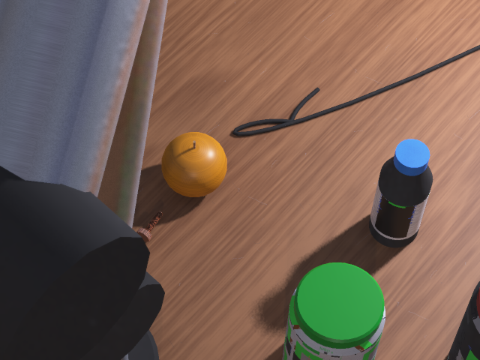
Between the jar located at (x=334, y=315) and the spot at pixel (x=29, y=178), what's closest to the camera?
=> spot at pixel (x=29, y=178)
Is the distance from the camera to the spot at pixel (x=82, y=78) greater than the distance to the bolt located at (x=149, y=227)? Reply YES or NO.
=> NO
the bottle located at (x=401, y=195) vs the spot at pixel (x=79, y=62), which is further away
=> bottle located at (x=401, y=195)
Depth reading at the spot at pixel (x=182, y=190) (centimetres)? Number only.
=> 120.0
